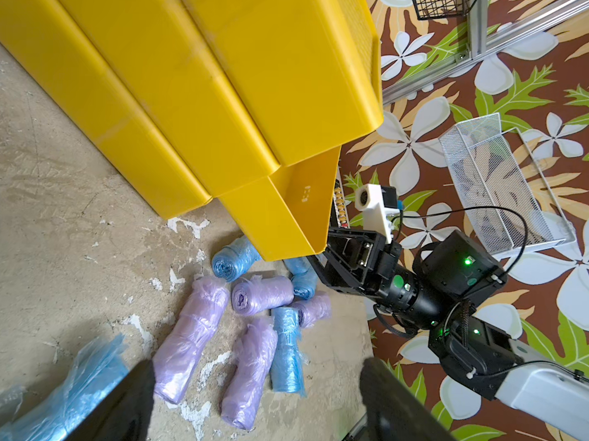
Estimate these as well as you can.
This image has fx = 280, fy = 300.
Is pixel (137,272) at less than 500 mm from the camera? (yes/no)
yes
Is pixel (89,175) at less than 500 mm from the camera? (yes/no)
yes
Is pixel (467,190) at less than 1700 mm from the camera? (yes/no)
yes
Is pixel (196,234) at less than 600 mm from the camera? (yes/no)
yes
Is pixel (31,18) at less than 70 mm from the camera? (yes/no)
no
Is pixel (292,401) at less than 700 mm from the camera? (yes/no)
yes
